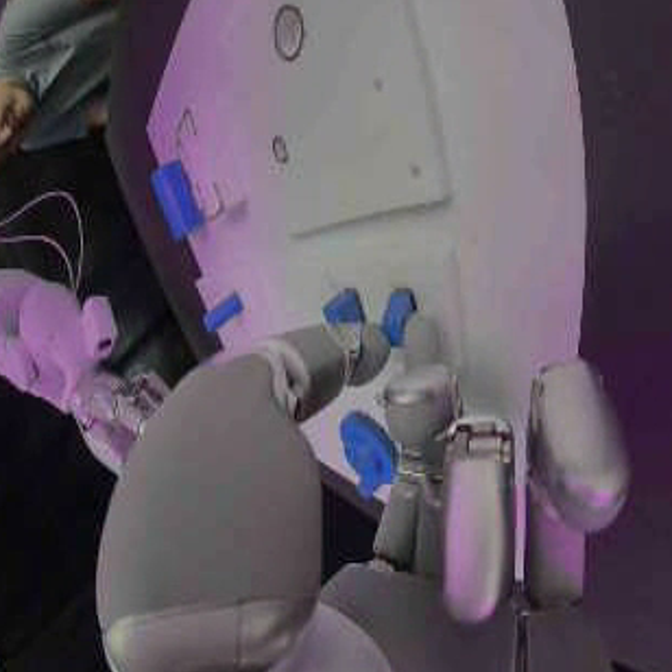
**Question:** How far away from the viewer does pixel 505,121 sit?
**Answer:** 8.2cm

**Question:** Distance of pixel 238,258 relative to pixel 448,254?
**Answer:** 19.4cm

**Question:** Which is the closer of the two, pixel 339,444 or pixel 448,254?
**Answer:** pixel 448,254

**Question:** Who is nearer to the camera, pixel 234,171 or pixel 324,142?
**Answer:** pixel 324,142

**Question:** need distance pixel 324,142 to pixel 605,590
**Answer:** 28.6cm

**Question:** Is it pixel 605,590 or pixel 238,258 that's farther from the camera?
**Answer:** pixel 238,258

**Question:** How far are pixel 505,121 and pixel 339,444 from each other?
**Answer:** 26.7cm

